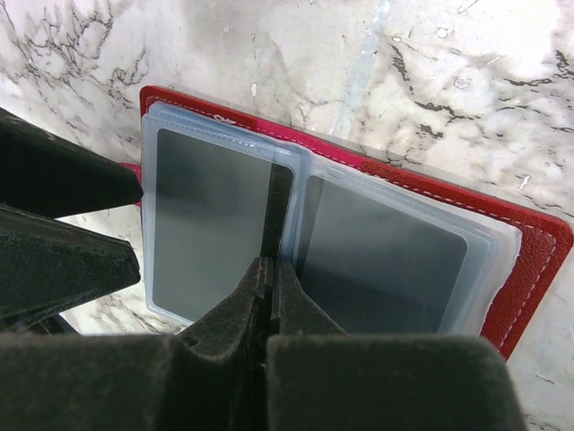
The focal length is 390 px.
(1) To come at the wallet at pixel (420, 256) from its side facing away from the gripper, should you approach it from its left or right, in the camera's view?
Solution: right
(2) If a crop mistakenly cut the part of the red cover at pixel (547, 233) out of the photo, which half was kept, left or right?
Solution: left
(3) Hit the red cover at pixel (547, 233) sideways toward the nearest side edge of the frame. Which way is that, left or right?
Solution: right
